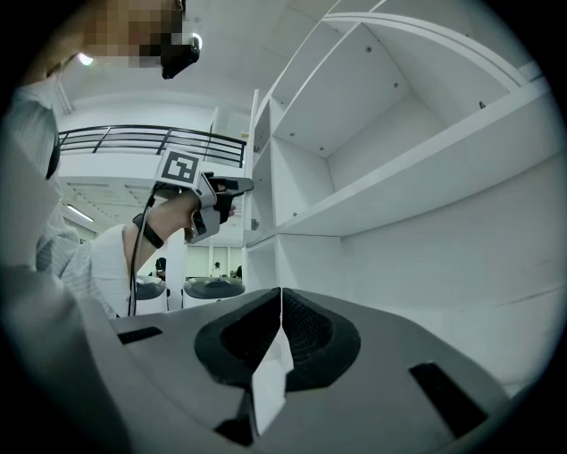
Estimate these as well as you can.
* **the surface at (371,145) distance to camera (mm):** 324
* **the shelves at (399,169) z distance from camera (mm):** 95
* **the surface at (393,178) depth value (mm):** 106
